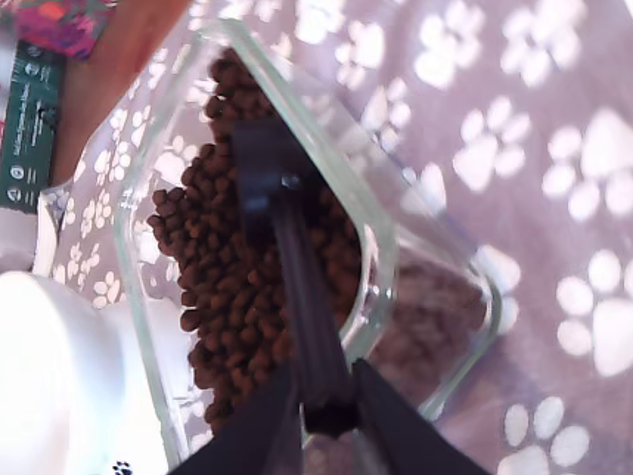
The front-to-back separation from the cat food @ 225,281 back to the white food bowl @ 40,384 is 10cm.
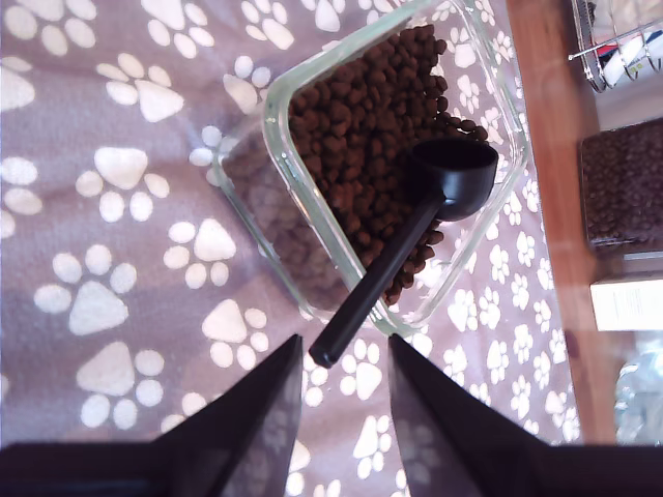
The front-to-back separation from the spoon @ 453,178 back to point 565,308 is 26cm.
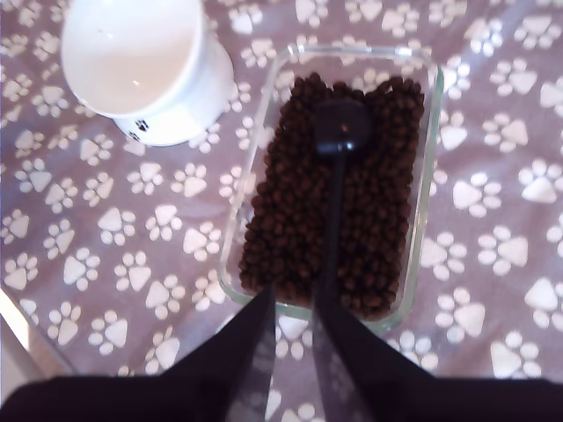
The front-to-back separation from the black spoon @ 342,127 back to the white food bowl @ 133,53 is 7cm.
